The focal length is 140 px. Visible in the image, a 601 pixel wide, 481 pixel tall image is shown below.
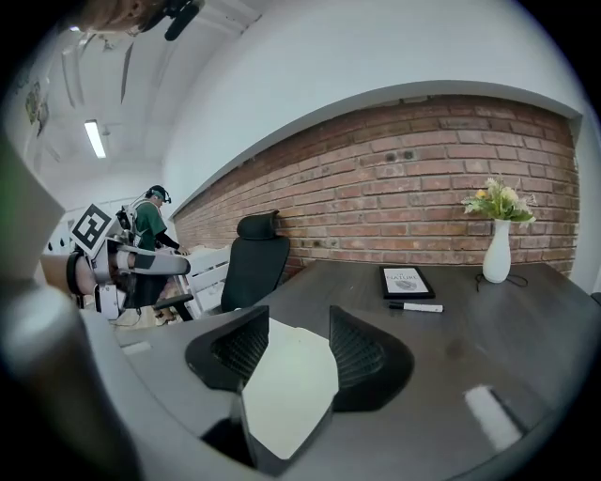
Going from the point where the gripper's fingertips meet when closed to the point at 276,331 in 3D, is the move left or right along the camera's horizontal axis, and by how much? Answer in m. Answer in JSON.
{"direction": "left", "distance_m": 0.049}

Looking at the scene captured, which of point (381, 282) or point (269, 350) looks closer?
point (269, 350)

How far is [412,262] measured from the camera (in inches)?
19.46

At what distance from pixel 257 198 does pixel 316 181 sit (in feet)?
1.48

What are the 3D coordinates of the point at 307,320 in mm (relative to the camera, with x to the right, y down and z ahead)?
(20, 213, 330)

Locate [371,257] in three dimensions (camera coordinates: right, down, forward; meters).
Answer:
(0.324, 0.091, 0.596)

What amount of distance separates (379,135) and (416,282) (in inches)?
22.32

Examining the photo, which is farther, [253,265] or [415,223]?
[253,265]

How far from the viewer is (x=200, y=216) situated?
1617 mm

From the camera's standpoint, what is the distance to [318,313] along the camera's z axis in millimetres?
352

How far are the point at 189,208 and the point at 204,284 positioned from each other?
1679 mm

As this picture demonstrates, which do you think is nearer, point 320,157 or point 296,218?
point 320,157

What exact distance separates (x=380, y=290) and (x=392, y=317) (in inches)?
4.73

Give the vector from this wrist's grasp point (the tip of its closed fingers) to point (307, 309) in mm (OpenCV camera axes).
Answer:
(29, 152, 270)

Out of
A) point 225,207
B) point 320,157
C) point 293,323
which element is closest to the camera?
point 293,323

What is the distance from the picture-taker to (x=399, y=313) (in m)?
0.28

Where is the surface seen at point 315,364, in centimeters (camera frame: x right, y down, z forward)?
(2.7, 22.7, 20.0)

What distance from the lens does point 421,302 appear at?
0.922 feet

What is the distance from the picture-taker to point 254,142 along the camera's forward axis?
652 mm

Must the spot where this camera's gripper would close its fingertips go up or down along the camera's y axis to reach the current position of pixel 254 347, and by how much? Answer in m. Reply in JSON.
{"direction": "down", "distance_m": 0.017}

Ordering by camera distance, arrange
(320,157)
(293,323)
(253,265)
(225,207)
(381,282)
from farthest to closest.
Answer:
(225,207) > (253,265) > (320,157) > (381,282) > (293,323)

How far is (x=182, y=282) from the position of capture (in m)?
1.02

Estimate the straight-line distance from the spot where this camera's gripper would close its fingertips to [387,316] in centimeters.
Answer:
31.8

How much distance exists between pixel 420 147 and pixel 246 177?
1.01 m

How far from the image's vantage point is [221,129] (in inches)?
31.49

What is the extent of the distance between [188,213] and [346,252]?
2475 millimetres

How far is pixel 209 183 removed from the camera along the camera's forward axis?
116.1cm
